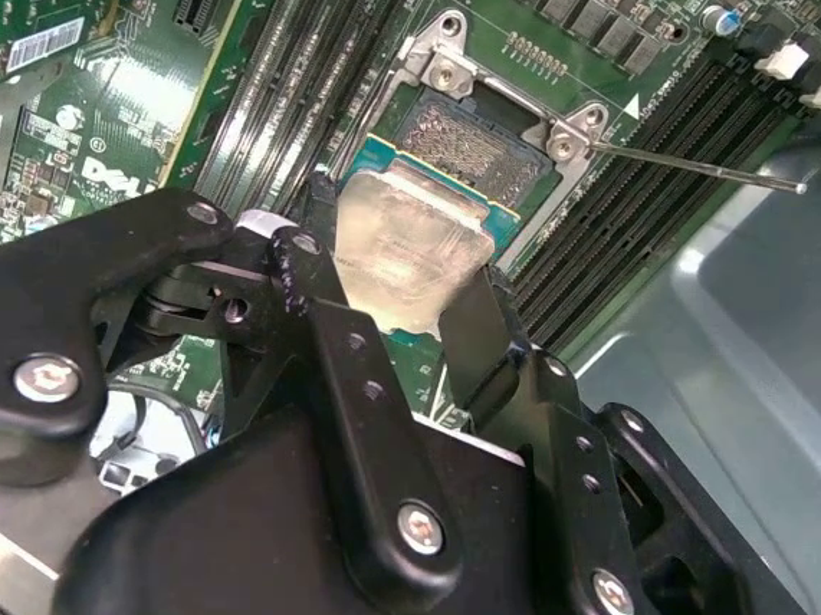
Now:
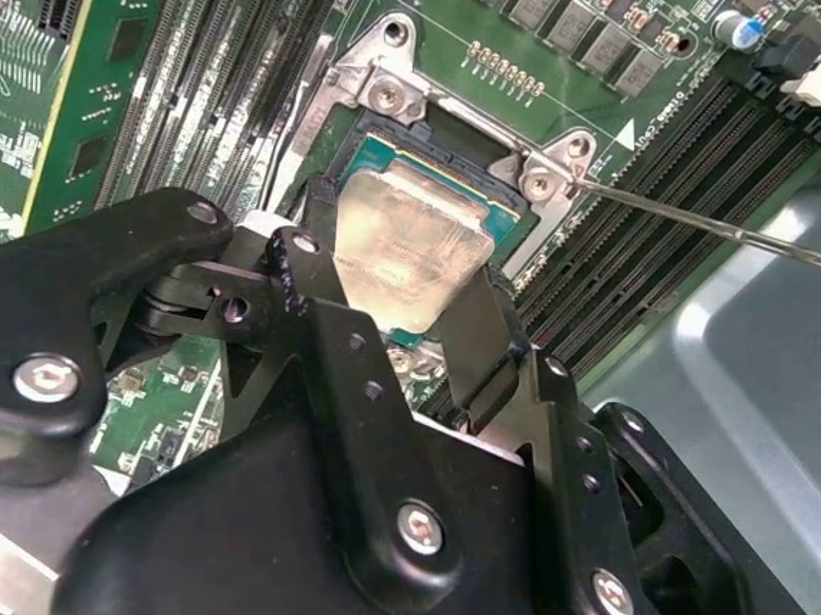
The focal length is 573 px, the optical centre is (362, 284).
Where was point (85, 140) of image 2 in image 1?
[212, 111]
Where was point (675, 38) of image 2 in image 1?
[671, 27]
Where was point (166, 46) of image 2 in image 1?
[269, 38]
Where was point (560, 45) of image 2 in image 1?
[580, 34]
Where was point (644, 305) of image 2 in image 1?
[649, 249]
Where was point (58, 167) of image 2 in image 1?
[193, 131]
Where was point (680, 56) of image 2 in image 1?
[676, 42]
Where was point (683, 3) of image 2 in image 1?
[677, 0]
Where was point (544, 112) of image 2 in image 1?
[567, 88]
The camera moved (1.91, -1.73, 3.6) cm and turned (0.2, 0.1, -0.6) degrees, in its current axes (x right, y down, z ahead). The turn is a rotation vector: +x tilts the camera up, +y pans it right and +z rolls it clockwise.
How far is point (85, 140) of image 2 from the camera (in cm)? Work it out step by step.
Same point in image 1: (212, 111)
Lens distortion: small
With the camera's turn undone = (212, 111) rotated by (-0.2, -0.1, 0.6) degrees = (213, 112)
Shift in x = 213 − 85 = 128 px
Pixels from centre = 213 − 362 = -149 px
Depth = (focal length × move right − pixels from centre × move ahead) ÷ shift = (573 × 1.91 − (-149) × 3.6) ÷ 128 = (1094.43 − (-536.4)) ÷ 128 = 1630.83 ÷ 128 = 12.7 cm
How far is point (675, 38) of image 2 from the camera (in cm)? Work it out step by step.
Same point in image 1: (671, 27)
Lens distortion: small
With the camera's turn undone = (671, 27) rotated by (-0.2, -0.1, 0.6) degrees = (672, 33)
Shift in y = 33 − 38 = -5 px, too small to triangulate
Depth by eye ≈ 13.3 cm
